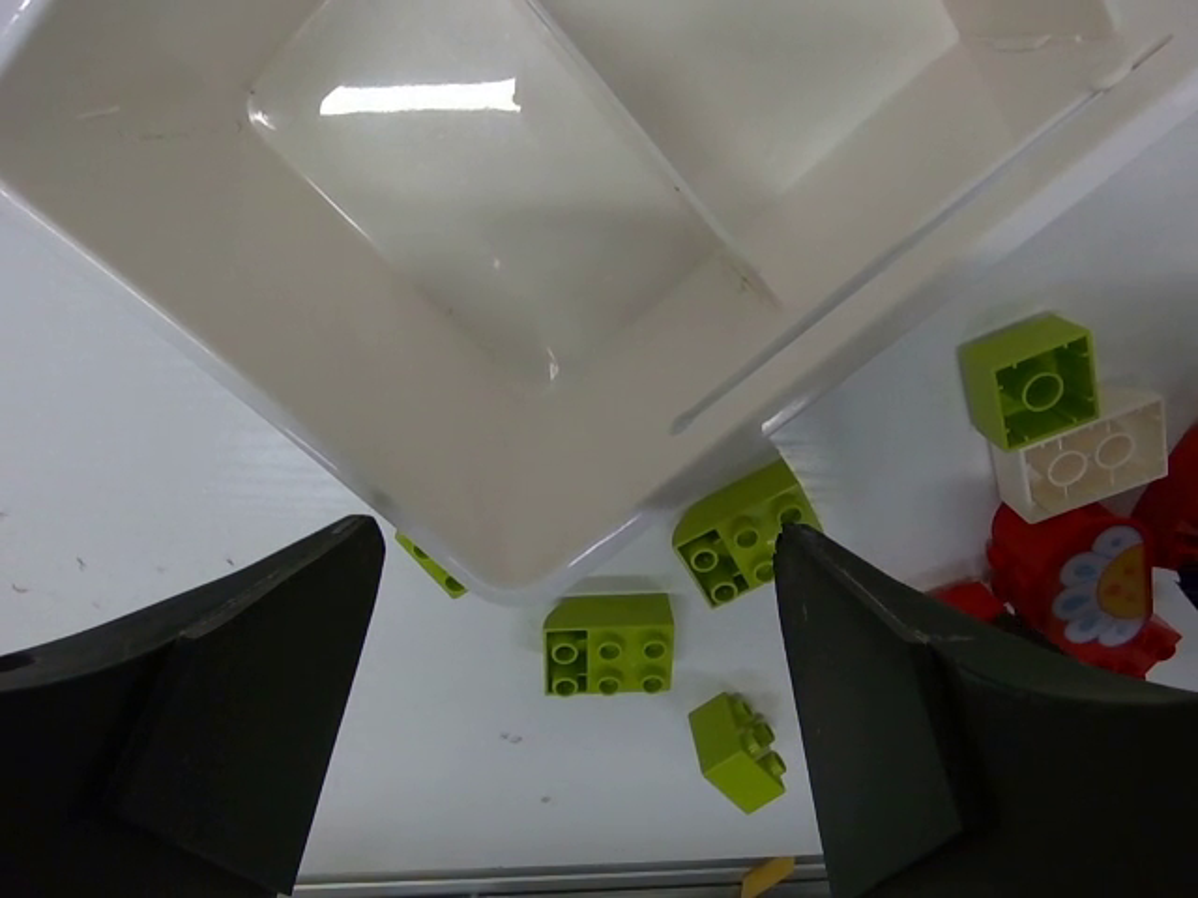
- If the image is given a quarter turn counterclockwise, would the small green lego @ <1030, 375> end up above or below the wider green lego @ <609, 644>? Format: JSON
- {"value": "above"}
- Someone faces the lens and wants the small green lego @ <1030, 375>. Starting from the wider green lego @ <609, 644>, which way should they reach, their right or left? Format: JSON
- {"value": "left"}
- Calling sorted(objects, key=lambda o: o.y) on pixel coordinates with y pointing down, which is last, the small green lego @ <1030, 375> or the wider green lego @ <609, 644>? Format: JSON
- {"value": "the wider green lego"}
